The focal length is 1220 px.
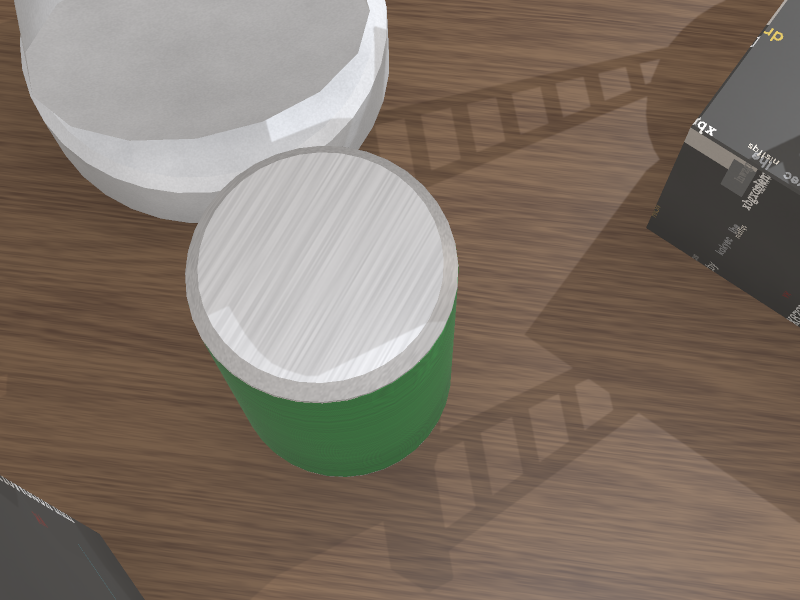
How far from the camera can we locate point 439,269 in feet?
1.070

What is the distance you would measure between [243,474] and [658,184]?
7.25 inches

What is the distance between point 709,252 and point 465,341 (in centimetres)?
9.1

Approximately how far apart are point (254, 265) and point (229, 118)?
0.089 metres

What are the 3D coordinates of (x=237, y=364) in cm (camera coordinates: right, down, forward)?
(-4.3, 1.7, 32.0)

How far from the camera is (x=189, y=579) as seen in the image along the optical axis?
1.342 feet

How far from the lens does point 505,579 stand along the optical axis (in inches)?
16.02

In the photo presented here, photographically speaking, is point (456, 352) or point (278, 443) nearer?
point (278, 443)

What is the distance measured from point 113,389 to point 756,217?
0.741ft

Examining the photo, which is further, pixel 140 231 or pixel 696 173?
pixel 140 231

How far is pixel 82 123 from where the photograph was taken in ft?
1.241

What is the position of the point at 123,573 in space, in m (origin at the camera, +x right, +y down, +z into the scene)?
(-0.091, 0.090, 0.402)

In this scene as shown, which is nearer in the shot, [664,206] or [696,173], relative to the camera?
[696,173]

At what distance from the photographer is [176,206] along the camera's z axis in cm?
43.4

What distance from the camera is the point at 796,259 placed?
15.58 inches

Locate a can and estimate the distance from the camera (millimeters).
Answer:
(329,306), 323 millimeters

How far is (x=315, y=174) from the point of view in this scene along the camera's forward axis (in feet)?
1.102

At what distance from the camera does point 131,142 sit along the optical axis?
0.424 m
